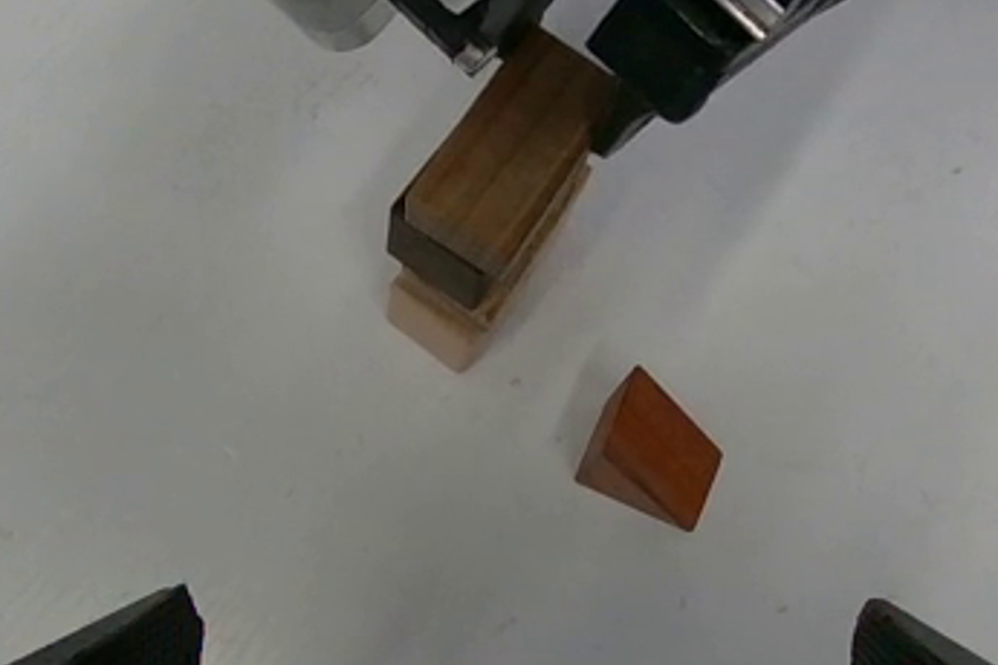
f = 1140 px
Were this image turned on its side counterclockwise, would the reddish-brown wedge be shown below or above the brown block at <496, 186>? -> above
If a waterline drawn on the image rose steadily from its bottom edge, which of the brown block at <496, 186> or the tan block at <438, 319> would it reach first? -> the tan block
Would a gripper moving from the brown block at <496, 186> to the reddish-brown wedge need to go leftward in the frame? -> no
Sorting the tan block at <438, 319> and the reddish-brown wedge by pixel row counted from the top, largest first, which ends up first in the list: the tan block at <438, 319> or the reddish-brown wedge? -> the reddish-brown wedge
